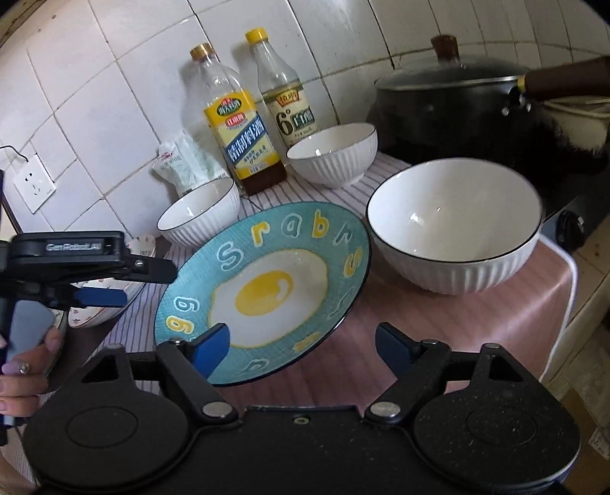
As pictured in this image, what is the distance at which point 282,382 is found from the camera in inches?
6.83

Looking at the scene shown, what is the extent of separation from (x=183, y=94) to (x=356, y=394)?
47.8 cm

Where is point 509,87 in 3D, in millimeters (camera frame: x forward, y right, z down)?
(201, 231, -195)

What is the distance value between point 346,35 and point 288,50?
0.373 ft

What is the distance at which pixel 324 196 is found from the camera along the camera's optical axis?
0.35 metres

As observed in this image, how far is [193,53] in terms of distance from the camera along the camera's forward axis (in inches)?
12.40

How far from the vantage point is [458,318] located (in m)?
0.16

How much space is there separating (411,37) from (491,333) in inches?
22.32

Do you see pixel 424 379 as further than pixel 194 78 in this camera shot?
No

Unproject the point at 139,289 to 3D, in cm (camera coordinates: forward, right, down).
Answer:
(33.6, -21.1, 3.3)

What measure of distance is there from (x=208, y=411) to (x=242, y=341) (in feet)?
0.50

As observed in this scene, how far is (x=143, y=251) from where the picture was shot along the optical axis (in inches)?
16.30

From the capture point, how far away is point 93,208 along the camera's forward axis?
42.9 centimetres

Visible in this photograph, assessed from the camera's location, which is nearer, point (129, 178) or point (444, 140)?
point (444, 140)

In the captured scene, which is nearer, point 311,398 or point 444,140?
point 311,398

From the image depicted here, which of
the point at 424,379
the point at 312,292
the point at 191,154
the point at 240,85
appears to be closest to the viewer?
the point at 424,379

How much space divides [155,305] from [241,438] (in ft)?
1.00

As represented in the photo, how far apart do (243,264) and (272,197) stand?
0.505ft

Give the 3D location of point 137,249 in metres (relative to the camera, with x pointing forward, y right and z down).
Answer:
(0.424, -0.269, -0.026)

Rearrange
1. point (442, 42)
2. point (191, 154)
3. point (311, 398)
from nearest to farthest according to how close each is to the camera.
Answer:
point (311, 398) → point (442, 42) → point (191, 154)

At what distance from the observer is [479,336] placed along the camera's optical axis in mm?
145

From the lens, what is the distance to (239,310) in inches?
9.21

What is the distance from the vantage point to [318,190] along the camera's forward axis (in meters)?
0.37
